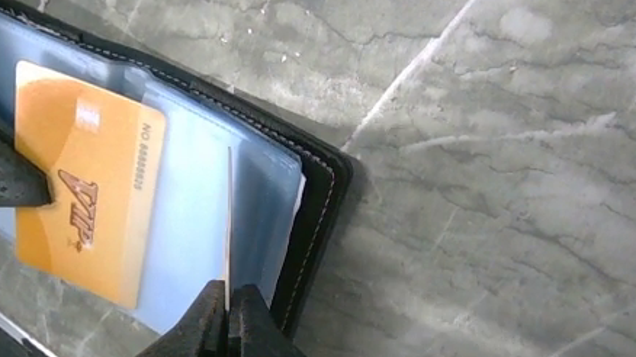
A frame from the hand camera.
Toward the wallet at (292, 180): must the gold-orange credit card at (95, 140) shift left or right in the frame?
Right
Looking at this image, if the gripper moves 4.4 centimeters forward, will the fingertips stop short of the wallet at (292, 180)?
No
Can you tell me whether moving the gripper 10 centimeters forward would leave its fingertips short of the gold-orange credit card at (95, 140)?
No
